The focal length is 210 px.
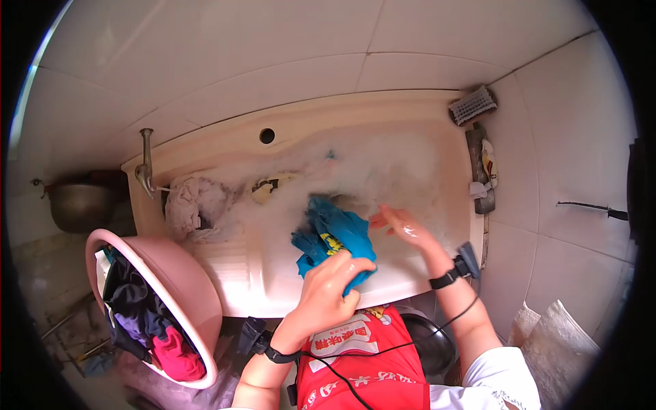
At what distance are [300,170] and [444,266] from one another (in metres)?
0.39

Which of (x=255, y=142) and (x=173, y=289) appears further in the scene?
(x=255, y=142)

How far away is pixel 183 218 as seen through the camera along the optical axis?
1.563 ft

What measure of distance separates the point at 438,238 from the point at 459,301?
0.884 ft

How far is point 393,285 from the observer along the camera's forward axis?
18.33 inches

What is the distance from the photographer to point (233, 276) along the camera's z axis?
486mm

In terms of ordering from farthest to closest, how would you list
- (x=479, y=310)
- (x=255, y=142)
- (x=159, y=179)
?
(x=159, y=179) → (x=255, y=142) → (x=479, y=310)

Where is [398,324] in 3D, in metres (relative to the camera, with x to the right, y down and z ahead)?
(0.213, 0.385, 0.497)

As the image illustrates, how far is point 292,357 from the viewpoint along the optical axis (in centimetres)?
24.2

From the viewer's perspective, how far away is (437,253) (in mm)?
319

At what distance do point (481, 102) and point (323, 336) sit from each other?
71.6cm

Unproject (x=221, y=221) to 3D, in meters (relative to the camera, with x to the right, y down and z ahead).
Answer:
(-0.290, 0.082, 0.534)

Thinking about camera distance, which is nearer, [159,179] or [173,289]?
[173,289]

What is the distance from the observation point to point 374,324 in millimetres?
501

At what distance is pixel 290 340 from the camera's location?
23.7cm

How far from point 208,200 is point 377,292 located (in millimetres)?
509

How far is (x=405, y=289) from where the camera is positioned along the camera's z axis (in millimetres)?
458

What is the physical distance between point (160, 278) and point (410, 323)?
1.01 meters

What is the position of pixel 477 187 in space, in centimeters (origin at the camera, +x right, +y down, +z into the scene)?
(35.6, -1.2, 39.6)

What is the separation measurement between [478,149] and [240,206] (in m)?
0.63

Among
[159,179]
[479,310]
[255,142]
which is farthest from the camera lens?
[159,179]

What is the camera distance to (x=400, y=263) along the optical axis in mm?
521

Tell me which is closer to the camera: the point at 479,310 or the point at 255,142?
the point at 479,310
